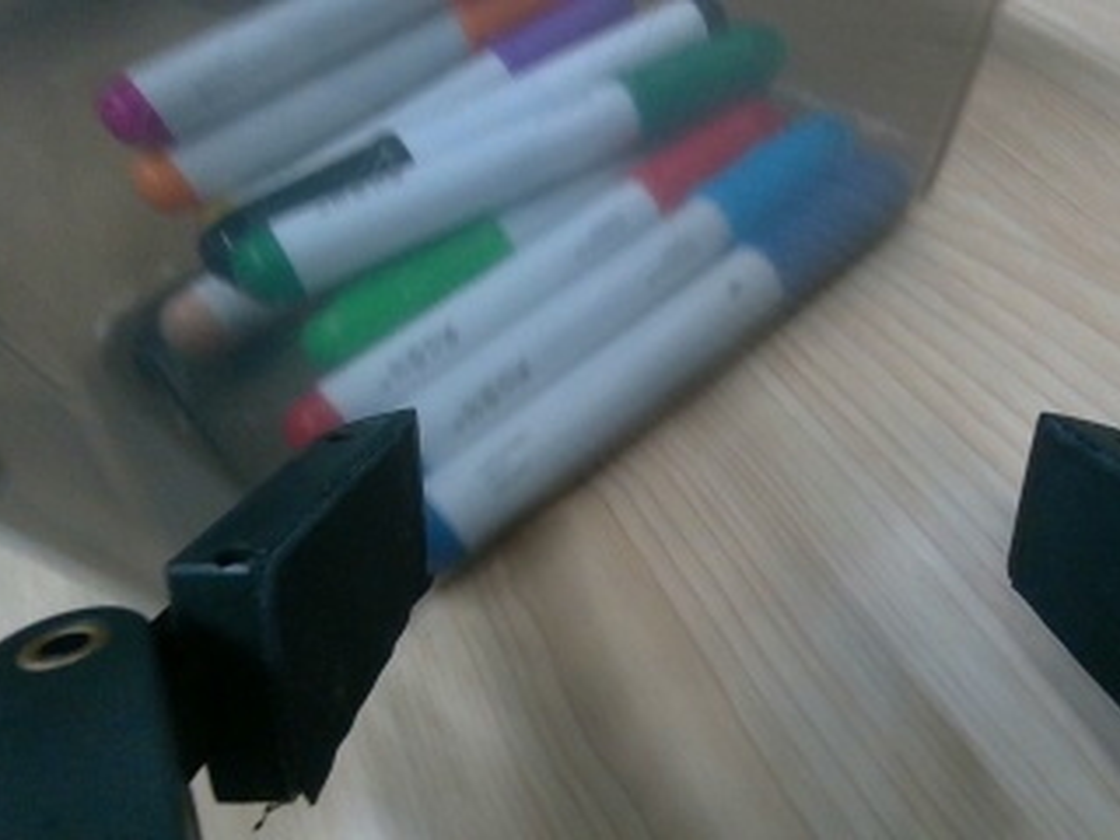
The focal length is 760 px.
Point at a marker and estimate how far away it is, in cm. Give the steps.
Pixel: (369, 222)
Opposite edges: (497, 134), (522, 195)
Span in the image = √((522 - 497)² + (195 - 134)²) = 66 px
Actual span ≈ 1.4 cm
Distance = focal length × actual span / span in the image = 760 × 1.4 / 66 = 16.1 cm
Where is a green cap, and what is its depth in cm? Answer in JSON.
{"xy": [393, 292], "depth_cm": 14.4}
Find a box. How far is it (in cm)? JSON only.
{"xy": [152, 442], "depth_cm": 16.5}
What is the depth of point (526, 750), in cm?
11.7
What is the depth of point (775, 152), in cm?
17.3
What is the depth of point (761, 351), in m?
0.17
